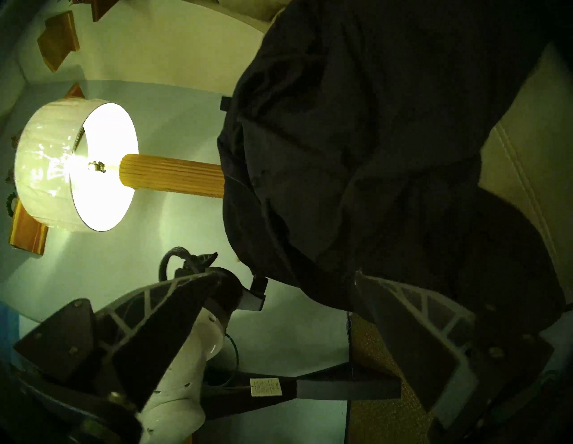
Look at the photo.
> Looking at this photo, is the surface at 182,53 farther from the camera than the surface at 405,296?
yes
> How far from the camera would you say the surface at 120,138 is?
It's about 77.1cm away.
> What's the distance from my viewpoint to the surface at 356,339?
The camera is 102.0cm from the surface at 356,339.
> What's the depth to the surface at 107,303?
The camera is 85.3cm from the surface at 107,303.
